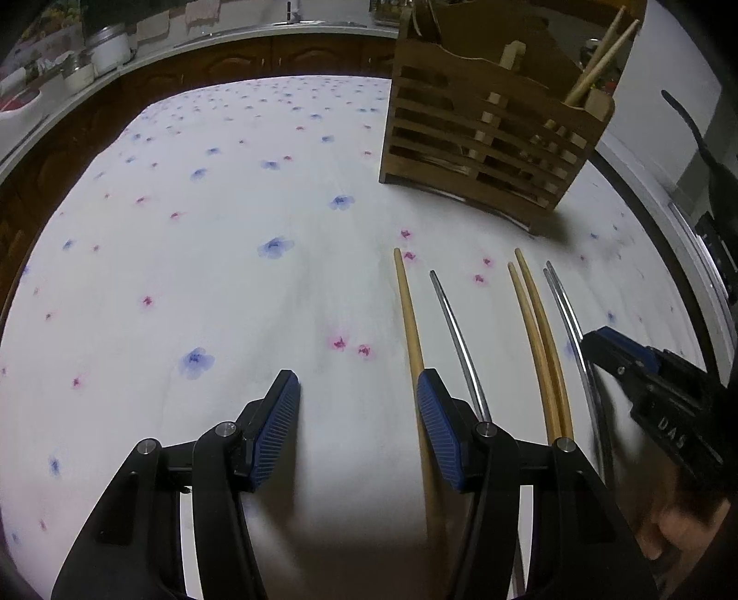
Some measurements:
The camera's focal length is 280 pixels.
Estimate the camera's range to the spot at pixel (x=132, y=305). Use a full sentence.
The range from the camera to the spot at pixel (x=132, y=305) is 5 inches.
So how far is the spot at pixel (x=265, y=307) from the desk seen at (x=231, y=286)? Use a full sentence.
The spot at pixel (x=265, y=307) and the desk seen at (x=231, y=286) sit about 1 inch from each other.
Is the spot at pixel (x=281, y=194) further away from the camera than the desk seen at (x=231, y=286)? Reply YES or NO.
YES
Identify whichever of the spot at pixel (x=436, y=275) and the spot at pixel (x=362, y=153) lies farther from the camera. Use a full sentence.
As for the spot at pixel (x=436, y=275) and the spot at pixel (x=362, y=153), the farther away is the spot at pixel (x=362, y=153).
How far does the camera sit from the spot at pixel (x=265, y=307)? Use a full sentence.
The spot at pixel (x=265, y=307) has a depth from the camera of 6 inches.
